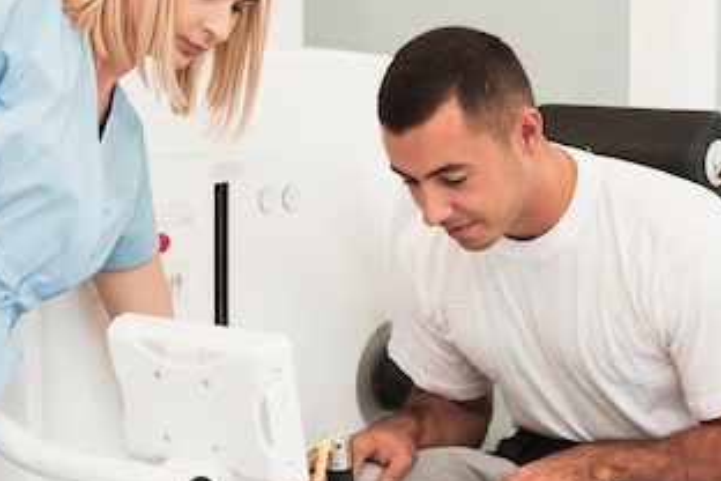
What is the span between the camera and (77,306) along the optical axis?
2081mm

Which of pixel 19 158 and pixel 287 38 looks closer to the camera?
pixel 19 158

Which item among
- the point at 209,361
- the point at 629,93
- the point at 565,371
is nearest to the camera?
the point at 209,361

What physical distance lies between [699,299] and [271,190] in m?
0.55

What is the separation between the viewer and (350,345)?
244 cm

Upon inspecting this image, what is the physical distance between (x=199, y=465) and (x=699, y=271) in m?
0.60

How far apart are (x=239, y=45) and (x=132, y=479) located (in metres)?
0.49

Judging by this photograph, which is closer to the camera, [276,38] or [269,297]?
[269,297]

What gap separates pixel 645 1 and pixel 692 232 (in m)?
0.63

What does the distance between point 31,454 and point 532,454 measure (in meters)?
0.67

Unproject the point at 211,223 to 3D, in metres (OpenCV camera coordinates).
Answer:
(-0.18, -0.02, 2.25)

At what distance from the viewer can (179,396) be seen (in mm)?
1839

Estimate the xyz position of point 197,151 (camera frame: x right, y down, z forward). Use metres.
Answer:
(-0.19, -0.10, 2.21)

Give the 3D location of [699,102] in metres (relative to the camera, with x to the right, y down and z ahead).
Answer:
(0.47, -0.19, 2.64)

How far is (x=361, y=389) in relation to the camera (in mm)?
2458

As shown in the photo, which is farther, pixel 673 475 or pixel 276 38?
pixel 276 38

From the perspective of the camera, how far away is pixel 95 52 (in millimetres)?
1954

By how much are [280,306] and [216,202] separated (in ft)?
0.55

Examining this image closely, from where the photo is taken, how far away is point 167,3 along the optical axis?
6.13ft

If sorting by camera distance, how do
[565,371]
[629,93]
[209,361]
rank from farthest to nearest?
[629,93], [565,371], [209,361]

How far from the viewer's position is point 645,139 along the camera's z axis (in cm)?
231

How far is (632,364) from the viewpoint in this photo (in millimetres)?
2128

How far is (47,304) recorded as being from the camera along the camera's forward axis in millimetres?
2049
